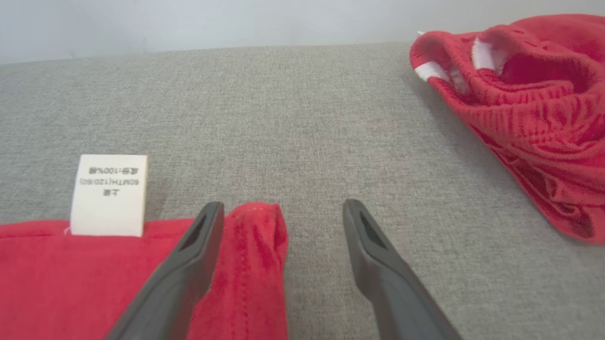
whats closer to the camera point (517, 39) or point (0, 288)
Point (0, 288).
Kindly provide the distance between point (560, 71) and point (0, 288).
Approximately 9.8 in.
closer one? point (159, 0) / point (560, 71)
Point (560, 71).
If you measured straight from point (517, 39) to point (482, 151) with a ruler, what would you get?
Approximately 2.3 in.
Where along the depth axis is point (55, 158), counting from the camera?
Approximately 6.1 in.
